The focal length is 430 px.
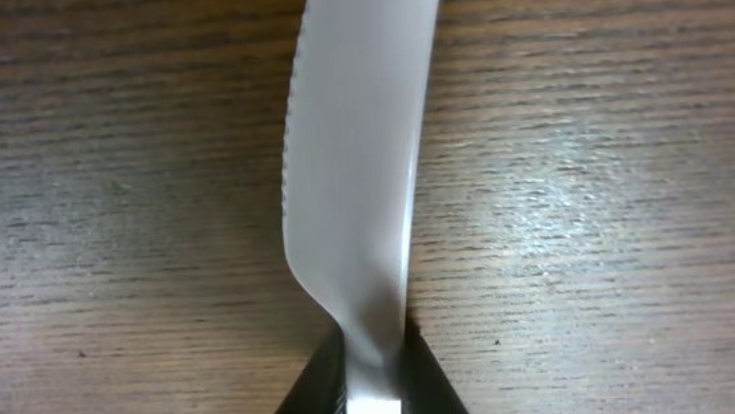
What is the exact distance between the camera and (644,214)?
0.259ft

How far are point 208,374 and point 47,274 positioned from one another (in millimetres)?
41

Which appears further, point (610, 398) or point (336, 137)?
point (610, 398)

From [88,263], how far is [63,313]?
17 millimetres

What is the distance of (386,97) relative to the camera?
0.067 metres

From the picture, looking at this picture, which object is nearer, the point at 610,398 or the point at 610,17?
the point at 610,17

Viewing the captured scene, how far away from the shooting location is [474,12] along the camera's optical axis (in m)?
0.061

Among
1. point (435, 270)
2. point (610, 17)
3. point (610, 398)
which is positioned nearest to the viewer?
point (610, 17)

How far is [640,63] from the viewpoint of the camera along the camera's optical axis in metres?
0.065

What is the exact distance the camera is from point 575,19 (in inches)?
2.43

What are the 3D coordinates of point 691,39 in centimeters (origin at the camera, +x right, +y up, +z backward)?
(4.9, 2.5, -6.3)

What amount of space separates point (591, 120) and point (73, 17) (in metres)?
0.081

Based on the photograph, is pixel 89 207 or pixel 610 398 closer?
pixel 89 207

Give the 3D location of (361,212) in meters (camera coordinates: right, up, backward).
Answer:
(-0.001, -0.001, -0.077)

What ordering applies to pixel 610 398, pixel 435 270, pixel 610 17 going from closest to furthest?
pixel 610 17 → pixel 435 270 → pixel 610 398

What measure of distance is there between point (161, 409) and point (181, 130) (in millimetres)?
78

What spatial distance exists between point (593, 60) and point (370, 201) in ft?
0.137

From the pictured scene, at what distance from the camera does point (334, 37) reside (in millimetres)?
62

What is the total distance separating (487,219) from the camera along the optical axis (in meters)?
0.080

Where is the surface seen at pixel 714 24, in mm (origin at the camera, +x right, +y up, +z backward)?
(51, 27, -62)

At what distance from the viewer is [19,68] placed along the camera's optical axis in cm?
6.6

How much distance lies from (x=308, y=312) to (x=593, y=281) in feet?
0.195

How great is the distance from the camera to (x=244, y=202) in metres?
0.078
